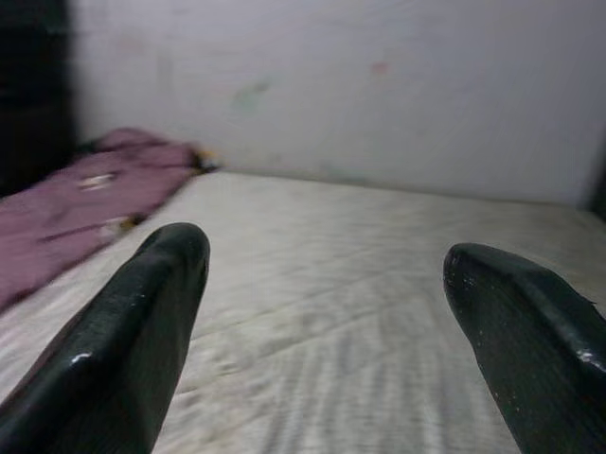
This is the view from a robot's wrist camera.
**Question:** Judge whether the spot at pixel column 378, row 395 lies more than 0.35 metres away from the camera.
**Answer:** Yep.

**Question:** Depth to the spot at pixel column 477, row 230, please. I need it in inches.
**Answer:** Around 42.5 inches.

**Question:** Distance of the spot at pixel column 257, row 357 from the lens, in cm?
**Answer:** Around 62.7 centimetres.

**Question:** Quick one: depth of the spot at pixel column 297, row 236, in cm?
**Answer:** Around 100.1 centimetres.

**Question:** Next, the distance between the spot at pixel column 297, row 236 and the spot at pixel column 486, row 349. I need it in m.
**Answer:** Around 0.919 metres.

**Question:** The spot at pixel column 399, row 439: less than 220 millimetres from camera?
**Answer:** Nope.

